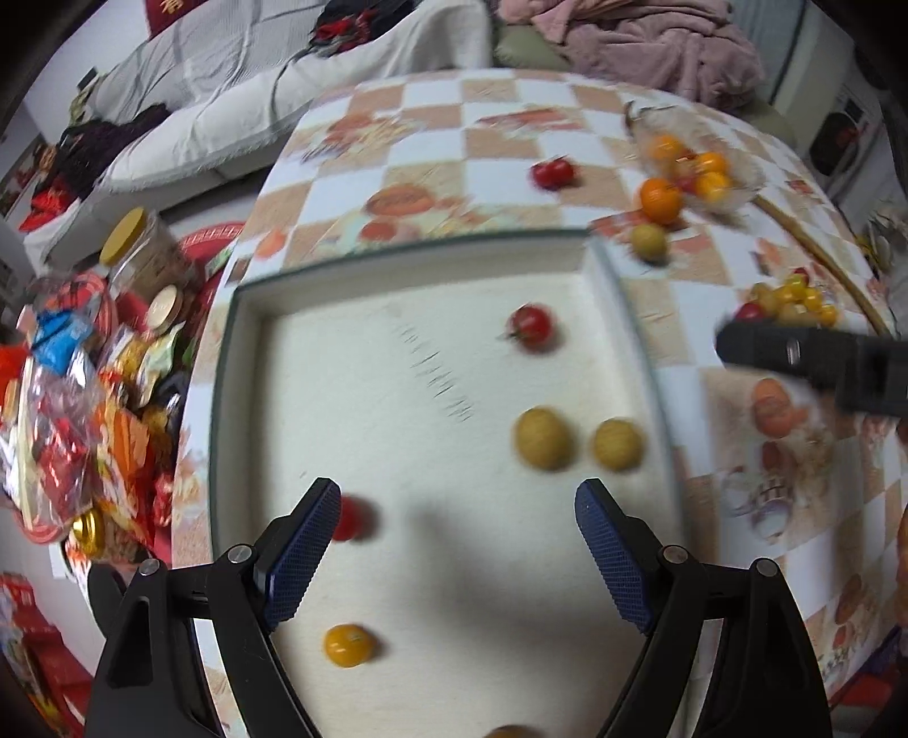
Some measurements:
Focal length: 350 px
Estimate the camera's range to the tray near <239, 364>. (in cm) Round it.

17 cm

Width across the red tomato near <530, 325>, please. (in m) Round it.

0.02 m

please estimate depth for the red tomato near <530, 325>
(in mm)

163 mm

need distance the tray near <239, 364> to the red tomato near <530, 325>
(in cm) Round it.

16 cm

